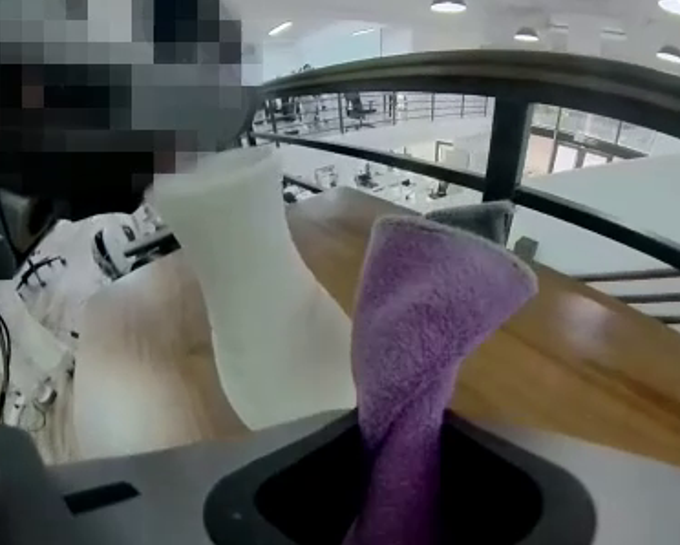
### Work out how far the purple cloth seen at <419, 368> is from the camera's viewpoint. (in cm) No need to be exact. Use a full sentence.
The range from the camera to the purple cloth seen at <419, 368> is 9 cm.

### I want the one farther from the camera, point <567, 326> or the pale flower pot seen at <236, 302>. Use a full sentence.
Comparing point <567, 326> with the pale flower pot seen at <236, 302>, the object at greater depth is point <567, 326>.

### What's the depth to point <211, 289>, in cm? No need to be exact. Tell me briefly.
The image puts point <211, 289> at a depth of 12 cm.

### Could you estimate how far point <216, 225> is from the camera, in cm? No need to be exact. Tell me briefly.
The camera depth at point <216, 225> is 10 cm.

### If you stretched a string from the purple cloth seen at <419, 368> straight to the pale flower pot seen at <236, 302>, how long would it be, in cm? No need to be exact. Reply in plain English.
Straight-line distance, the purple cloth seen at <419, 368> to the pale flower pot seen at <236, 302>: 8 cm.

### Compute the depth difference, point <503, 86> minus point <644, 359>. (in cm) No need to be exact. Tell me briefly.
The range offset of point <503, 86> beyond point <644, 359> is 15 cm.

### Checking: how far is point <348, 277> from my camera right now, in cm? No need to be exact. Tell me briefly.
The image puts point <348, 277> at a depth of 37 cm.

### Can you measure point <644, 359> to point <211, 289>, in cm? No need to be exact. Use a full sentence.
Taking depth into account, point <644, 359> and point <211, 289> are 39 cm apart.

